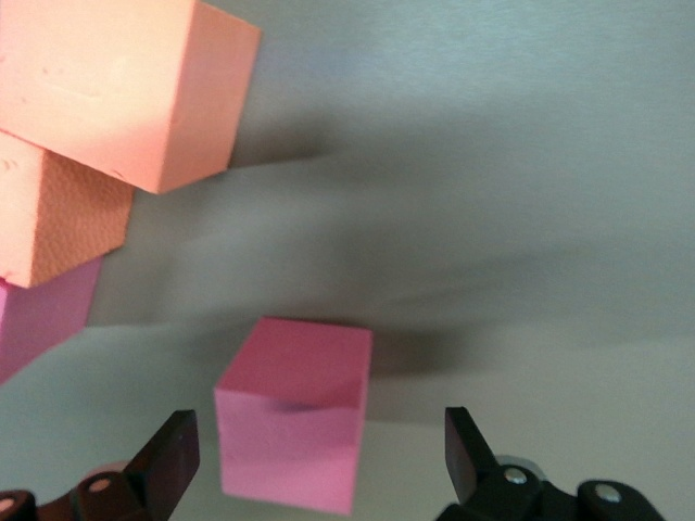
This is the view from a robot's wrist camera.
**Moving the orange block at (x=128, y=87) toward the pink block at (x=290, y=395): is that a move to the left or to the right in this view?**
right

**The orange block at (x=128, y=87) doesn't move. Which direction in the frame, up or down, does the pink block at (x=290, y=395) have to travel to reach it?**
up

